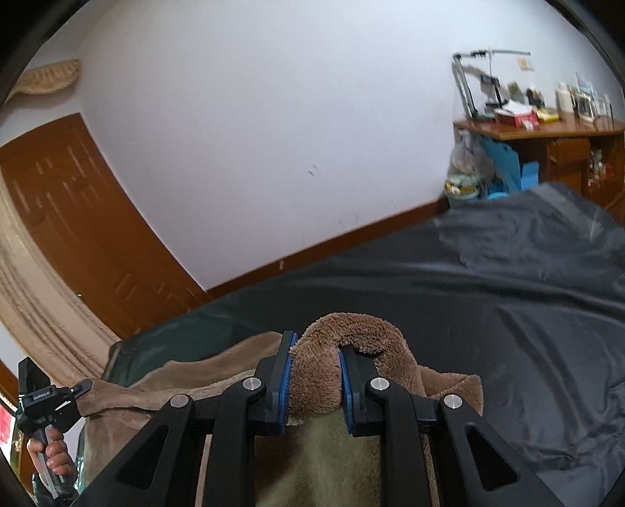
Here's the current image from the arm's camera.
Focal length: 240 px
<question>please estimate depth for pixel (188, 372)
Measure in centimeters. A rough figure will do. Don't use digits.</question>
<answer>twenty-seven centimetres</answer>
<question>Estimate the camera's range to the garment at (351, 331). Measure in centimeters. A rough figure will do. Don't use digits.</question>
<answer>eleven centimetres</answer>
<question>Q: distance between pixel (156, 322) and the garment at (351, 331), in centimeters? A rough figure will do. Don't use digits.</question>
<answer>one hundred sixty-four centimetres</answer>
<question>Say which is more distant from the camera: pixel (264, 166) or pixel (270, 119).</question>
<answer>pixel (264, 166)</answer>
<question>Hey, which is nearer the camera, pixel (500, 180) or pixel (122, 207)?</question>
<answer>pixel (500, 180)</answer>
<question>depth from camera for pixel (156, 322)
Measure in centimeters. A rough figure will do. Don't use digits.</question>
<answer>one hundred thirty-two centimetres</answer>
